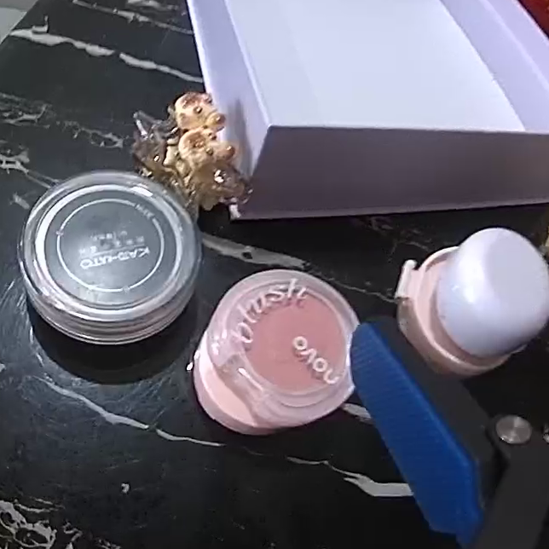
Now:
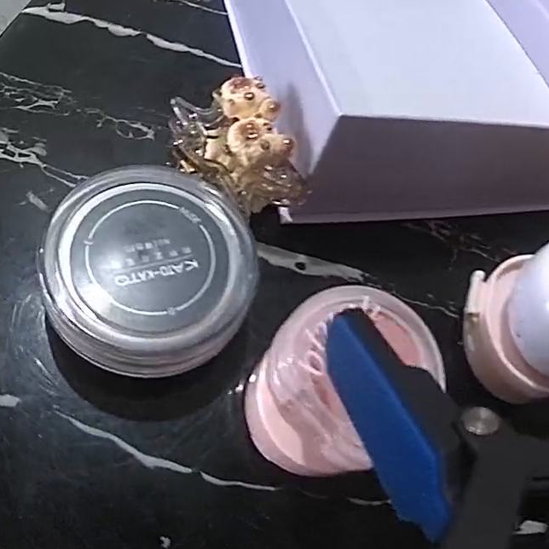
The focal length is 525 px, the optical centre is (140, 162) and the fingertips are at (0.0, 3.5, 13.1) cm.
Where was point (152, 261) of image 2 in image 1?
[112, 249]
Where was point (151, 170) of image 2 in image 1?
[113, 174]
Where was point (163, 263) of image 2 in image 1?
[120, 250]
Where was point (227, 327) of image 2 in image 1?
[171, 303]
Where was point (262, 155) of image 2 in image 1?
[207, 161]
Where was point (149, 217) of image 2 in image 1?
[110, 213]
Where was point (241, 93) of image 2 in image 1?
[191, 107]
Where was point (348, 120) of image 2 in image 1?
[279, 130]
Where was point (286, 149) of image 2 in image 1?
[228, 155]
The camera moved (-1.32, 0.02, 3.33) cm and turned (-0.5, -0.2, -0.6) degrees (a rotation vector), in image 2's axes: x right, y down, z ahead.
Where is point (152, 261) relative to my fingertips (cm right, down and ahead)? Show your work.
Same point in image 1: (112, 249)
Lens distortion: small
With the camera's turn undone = (112, 249) rotated by (0.5, 0.2, 0.6) degrees = (113, 244)
Parallax in x = 113 − 152 = -39 px
Pixels from centre = 113 − 140 = -27 px
Depth = (focal length × move right − pixels from centre × move ahead) ÷ parallax = (525 × (-1.32) − (-27) × 3.33) ÷ (-39) = (-693 − (-89.91)) ÷ (-39) = -603.09 ÷ (-39) = 15.5 cm
Right of the camera = (x − centre x) × depth ÷ focal length = (152 − 140) × 15.5 ÷ 525 = 0.4 cm
Down from the camera = (y − centre y) × depth ÷ focal length = (261 − 162) × 15.5 ÷ 525 = 2.9 cm
From the fingertips = (right, down, depth) − fingertips = (0.4, 2.9, 15.5) − (0.0, 3.5, 13.1) = (0.4, -0.6, 2.4) cm
Between the fingers? no
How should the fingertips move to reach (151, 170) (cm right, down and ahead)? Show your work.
Same point in image 1: (113, 174)
Lens distortion: small
With the camera's turn undone = (113, 174) rotated by (0.5, 0.2, 0.6) degrees = (115, 169)
Parallax in x = 115 − 151 = -36 px
Pixels from centre = 115 − 140 = -25 px
Depth = (focal length × move right − pixels from centre × move ahead) ÷ parallax = (525 × (-1.32) − (-25) × 3.33) ÷ (-36) = (-693 − (-83.25)) ÷ (-36) = -609.75 ÷ (-36) = 16.9 cm
Right of the camera = (x − centre x) × depth ÷ focal length = (151 − 140) × 16.9 ÷ 525 = 0.4 cm
Down from the camera = (y − centre y) × depth ÷ focal length = (170 − 162) × 16.9 ÷ 525 = 0.3 cm
From the fingertips = (right, down, depth) − fingertips = (0.4, 0.3, 16.9) − (0.0, 3.5, 13.1) = (0.4, -3.2, 3.8) cm
Between the fingers? no
